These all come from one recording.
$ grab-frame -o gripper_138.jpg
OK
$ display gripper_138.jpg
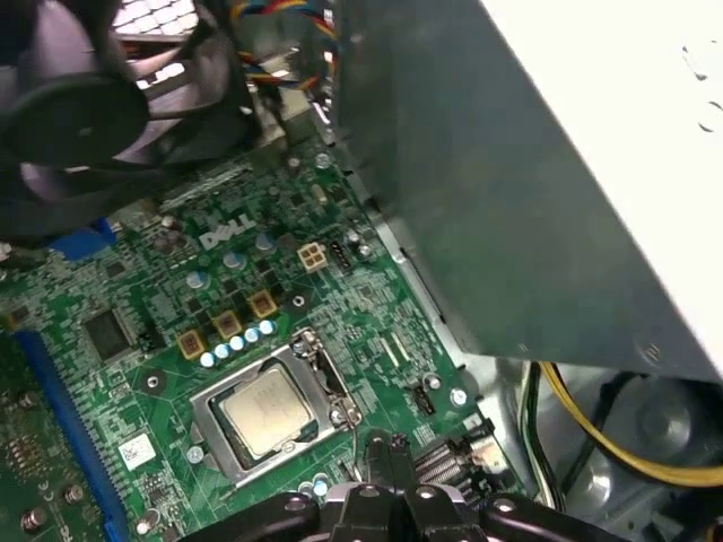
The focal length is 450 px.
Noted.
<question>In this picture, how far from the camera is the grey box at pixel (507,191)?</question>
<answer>I'd estimate 108 millimeters.</answer>
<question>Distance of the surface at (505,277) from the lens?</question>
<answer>Roughly 135 millimeters.</answer>
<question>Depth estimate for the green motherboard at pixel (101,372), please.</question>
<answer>It's about 202 millimeters away.</answer>
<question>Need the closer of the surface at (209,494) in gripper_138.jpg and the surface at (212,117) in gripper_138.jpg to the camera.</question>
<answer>Pretty sure it's the surface at (212,117) in gripper_138.jpg.</answer>
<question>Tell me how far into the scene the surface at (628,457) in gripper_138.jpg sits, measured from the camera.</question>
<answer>Roughly 169 millimeters from the viewpoint.</answer>
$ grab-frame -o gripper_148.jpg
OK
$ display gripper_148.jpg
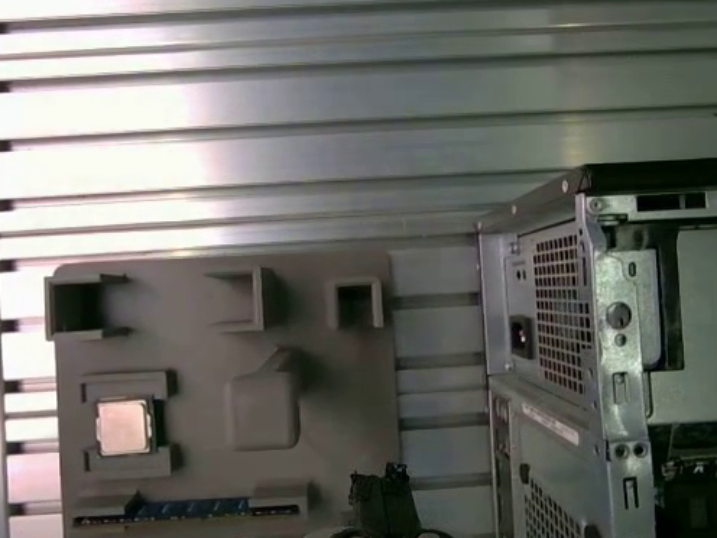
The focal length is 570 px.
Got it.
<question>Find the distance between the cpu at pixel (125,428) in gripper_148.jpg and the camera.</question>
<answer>It's 351 millimeters away.</answer>
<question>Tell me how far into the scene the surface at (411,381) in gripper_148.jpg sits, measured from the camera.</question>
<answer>I'd say 379 millimeters.</answer>
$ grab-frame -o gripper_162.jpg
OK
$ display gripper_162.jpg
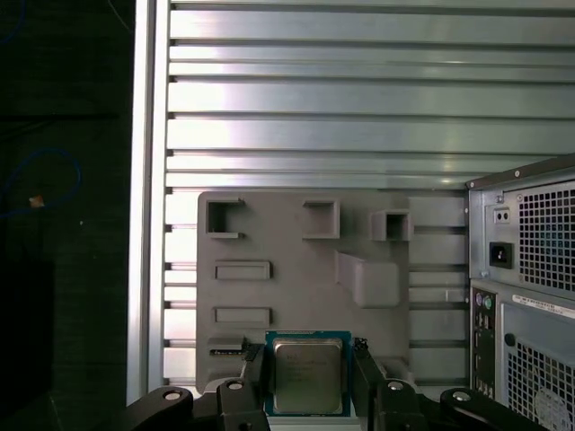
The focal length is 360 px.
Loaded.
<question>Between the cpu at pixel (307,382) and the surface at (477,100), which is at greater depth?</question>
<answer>It's the surface at (477,100).</answer>
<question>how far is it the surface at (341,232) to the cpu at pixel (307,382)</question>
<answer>I'd say 229 millimeters.</answer>
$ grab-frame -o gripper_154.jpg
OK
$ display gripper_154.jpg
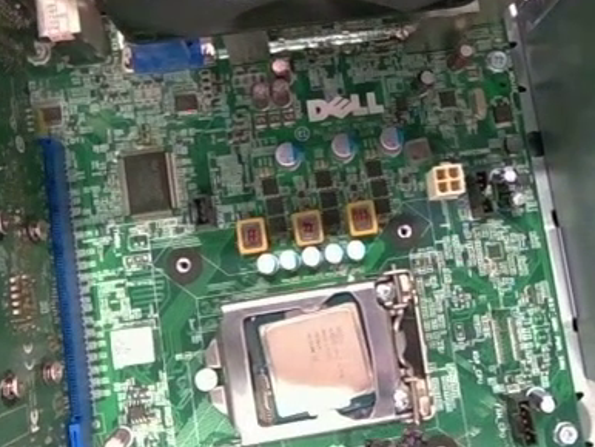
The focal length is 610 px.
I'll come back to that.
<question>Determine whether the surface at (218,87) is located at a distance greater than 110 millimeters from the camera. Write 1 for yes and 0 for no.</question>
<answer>1</answer>
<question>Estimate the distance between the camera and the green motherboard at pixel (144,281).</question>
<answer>208 millimeters.</answer>
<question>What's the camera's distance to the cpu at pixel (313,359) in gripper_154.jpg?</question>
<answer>The cpu at pixel (313,359) in gripper_154.jpg sits about 199 millimeters away.</answer>
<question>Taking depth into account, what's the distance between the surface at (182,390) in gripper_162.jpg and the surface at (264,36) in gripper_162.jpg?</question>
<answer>Looks like 371 millimeters.</answer>
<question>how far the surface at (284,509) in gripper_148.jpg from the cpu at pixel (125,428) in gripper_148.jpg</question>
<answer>Somewhere around 111 millimeters.</answer>
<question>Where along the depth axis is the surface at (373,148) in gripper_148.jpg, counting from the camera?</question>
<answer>Its depth is about 386 millimeters.</answer>
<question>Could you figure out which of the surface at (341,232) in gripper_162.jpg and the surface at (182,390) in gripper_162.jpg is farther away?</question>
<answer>the surface at (341,232) in gripper_162.jpg</answer>
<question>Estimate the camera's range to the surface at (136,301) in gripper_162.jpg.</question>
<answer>The camera is 368 millimeters from the surface at (136,301) in gripper_162.jpg.</answer>
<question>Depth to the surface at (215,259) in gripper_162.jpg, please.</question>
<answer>365 millimeters, roughly.</answer>
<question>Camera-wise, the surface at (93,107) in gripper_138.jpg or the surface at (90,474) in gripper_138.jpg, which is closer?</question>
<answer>I'd say the surface at (93,107) in gripper_138.jpg.</answer>
